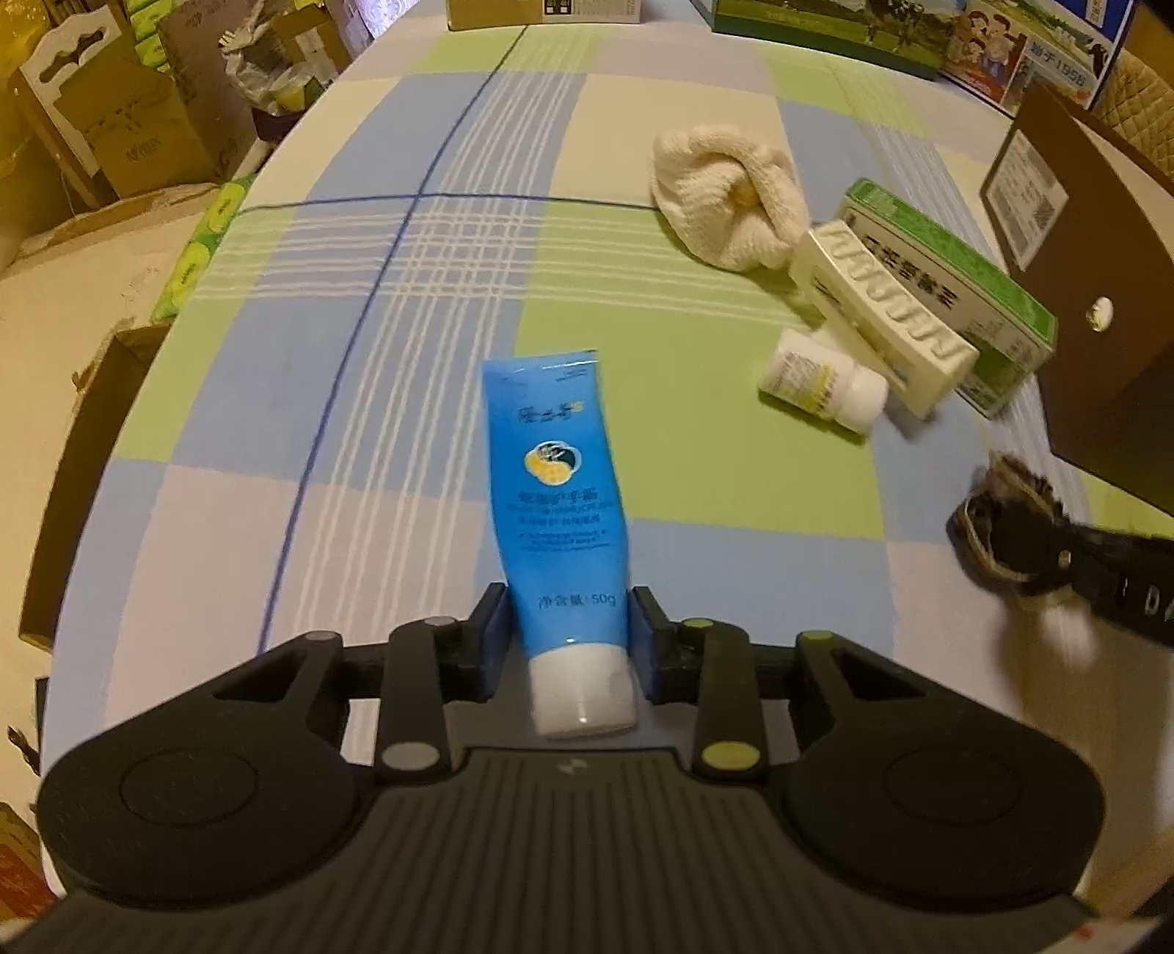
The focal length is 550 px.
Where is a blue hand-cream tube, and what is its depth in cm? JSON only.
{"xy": [559, 505], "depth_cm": 16.3}
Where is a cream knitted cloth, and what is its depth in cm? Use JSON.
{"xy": [726, 195], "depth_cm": 21.1}
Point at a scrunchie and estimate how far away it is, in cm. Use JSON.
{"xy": [975, 524], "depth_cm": 17.2}
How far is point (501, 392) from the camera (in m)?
0.190
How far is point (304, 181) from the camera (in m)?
0.277
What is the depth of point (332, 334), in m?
0.222
